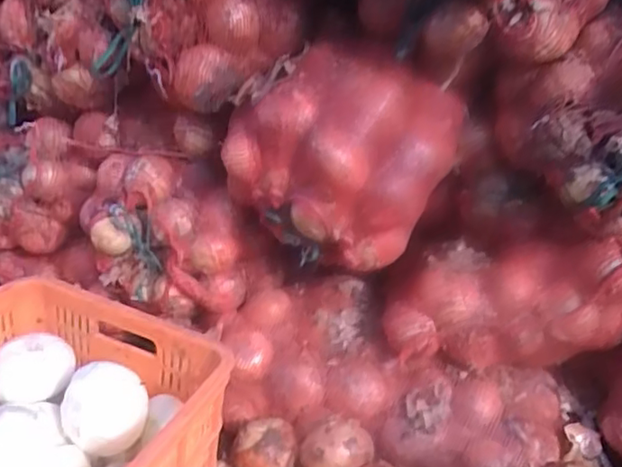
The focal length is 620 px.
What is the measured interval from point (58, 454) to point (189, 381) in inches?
7.38

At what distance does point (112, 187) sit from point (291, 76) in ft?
1.157

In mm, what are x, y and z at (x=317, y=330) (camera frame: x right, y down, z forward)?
(11, 163, 1045)

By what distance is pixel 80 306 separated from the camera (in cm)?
86.9

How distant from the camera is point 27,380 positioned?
2.770 ft

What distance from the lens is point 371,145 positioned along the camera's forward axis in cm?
89.6

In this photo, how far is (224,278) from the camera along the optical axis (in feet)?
3.375

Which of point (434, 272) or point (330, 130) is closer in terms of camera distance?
point (330, 130)

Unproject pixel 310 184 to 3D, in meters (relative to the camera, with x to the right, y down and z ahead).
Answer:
(-0.001, -0.070, 0.890)

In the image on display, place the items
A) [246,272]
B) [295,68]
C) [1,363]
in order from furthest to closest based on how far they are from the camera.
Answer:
[246,272] → [295,68] → [1,363]

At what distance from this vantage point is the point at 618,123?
813 mm

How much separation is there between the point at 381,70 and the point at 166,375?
54.6cm

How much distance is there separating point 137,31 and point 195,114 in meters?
0.164

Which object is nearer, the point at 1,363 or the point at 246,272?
the point at 1,363

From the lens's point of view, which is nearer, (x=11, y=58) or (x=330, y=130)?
(x=330, y=130)

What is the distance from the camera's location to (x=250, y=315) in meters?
1.041

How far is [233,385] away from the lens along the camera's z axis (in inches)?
38.90

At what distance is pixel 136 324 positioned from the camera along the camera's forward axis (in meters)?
0.858

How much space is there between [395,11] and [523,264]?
0.442 m

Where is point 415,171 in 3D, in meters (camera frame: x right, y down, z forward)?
(0.152, -0.090, 0.909)

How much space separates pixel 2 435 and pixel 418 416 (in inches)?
22.77

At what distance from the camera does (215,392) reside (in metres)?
0.774

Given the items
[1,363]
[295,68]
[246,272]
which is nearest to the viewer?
[1,363]
